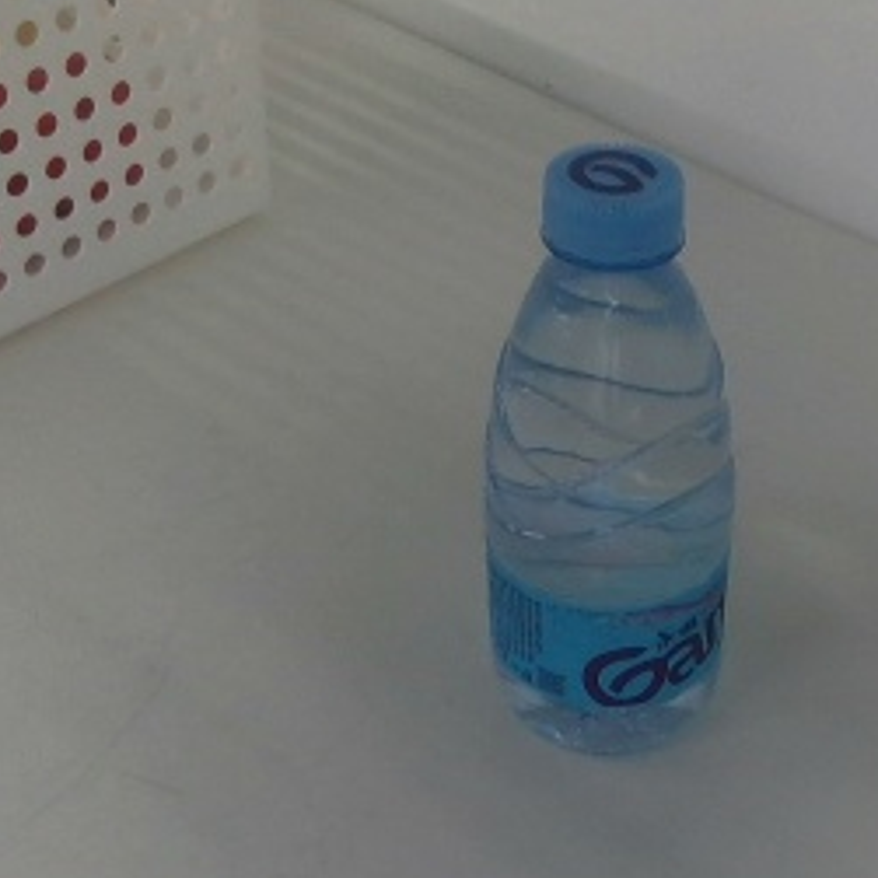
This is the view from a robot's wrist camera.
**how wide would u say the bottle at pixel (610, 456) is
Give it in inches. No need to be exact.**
2 in

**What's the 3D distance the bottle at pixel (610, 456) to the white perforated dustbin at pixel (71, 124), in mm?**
283 mm

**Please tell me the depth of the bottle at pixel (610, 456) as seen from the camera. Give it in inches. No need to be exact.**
15 in

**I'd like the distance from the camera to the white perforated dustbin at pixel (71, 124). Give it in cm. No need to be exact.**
54 cm

